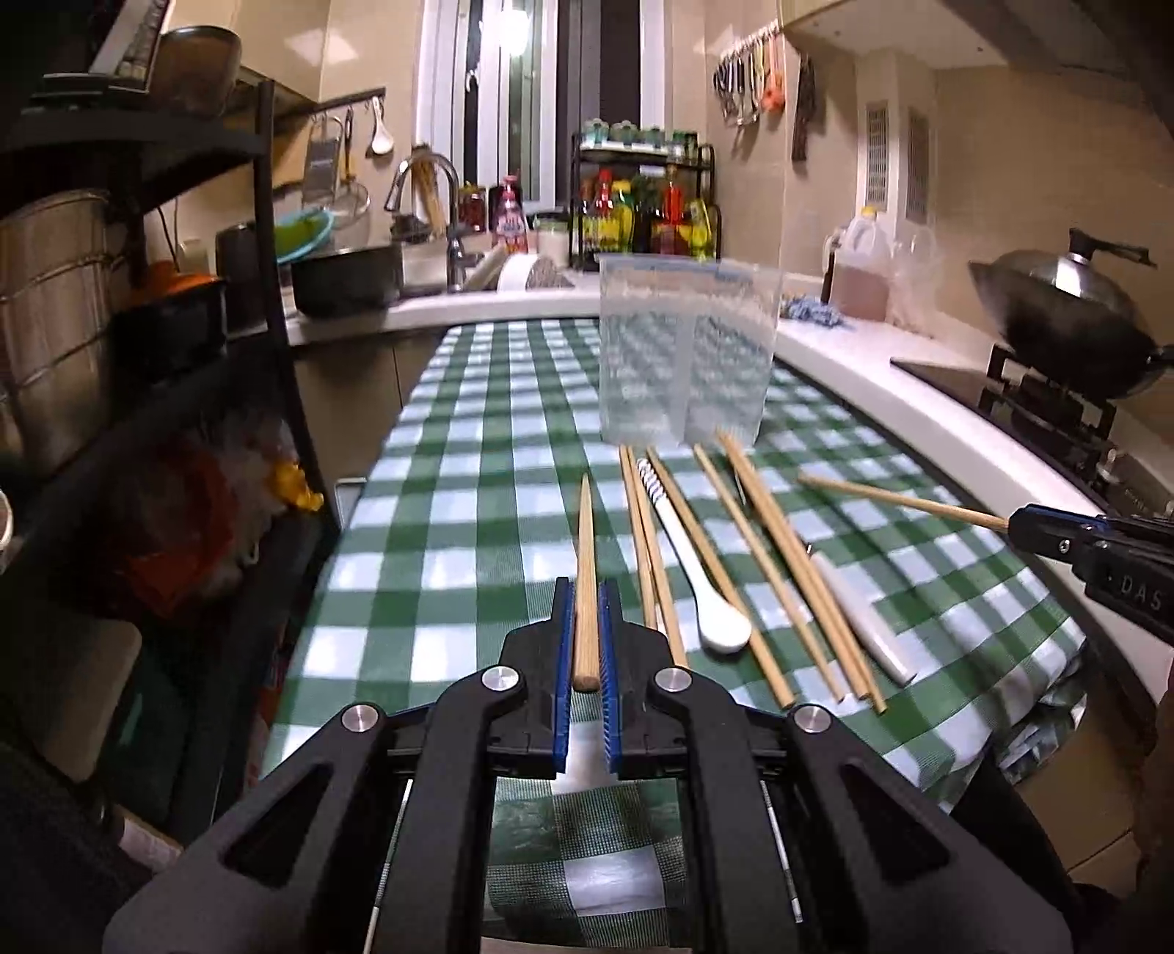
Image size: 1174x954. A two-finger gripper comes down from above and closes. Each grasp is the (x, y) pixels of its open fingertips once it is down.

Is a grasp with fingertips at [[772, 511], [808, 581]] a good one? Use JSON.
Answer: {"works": false, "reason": "too_narrow"}

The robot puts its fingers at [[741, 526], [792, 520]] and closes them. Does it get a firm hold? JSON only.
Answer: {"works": true}

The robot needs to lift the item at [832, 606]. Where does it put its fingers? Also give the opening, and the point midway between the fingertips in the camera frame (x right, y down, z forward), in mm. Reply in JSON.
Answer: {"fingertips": [[757, 547], [816, 539]], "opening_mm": 44, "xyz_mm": [125, 41, 261]}

